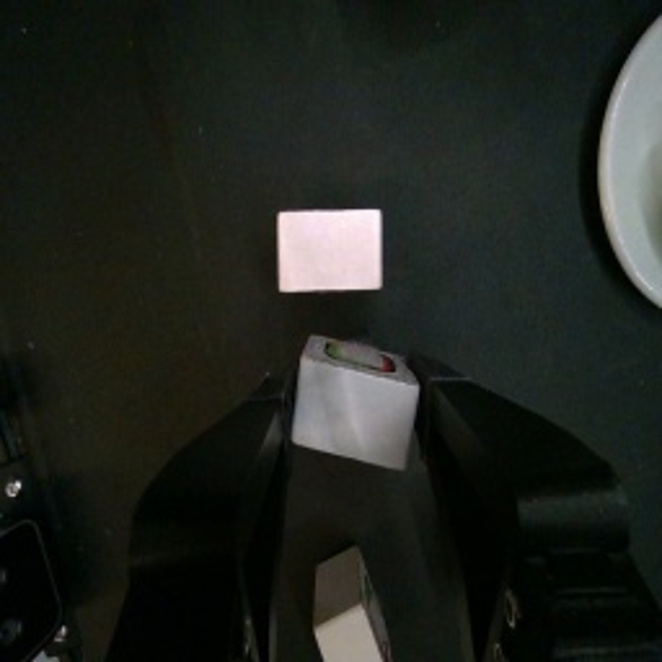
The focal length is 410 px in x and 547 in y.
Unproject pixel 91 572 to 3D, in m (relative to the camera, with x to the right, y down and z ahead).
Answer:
(-0.115, 0.087, 0.193)

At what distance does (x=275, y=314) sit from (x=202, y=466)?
10.4 cm

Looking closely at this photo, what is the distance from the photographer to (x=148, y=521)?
0.234ft

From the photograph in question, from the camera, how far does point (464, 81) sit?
0.576 feet

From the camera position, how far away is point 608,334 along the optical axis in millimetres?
177

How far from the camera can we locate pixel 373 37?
0.580ft

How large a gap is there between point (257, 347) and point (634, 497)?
0.580 feet

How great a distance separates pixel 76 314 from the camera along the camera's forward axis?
0.189m

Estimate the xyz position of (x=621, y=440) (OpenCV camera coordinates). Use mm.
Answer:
(130, 36, 179)

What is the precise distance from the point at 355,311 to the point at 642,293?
0.126 meters

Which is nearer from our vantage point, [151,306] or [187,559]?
[187,559]

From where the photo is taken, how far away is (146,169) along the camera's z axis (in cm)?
18.4

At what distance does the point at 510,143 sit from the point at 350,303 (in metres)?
0.087

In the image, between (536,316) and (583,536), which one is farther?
(536,316)

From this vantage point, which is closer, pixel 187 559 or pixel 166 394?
pixel 187 559

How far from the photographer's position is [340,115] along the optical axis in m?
0.179

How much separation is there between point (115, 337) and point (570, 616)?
0.619 ft

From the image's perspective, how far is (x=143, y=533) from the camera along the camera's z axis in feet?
0.232

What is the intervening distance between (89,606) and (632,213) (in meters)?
0.283

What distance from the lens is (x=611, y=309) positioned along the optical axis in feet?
0.581

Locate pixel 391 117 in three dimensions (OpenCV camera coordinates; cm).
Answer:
(2.7, -7.1, 17.8)
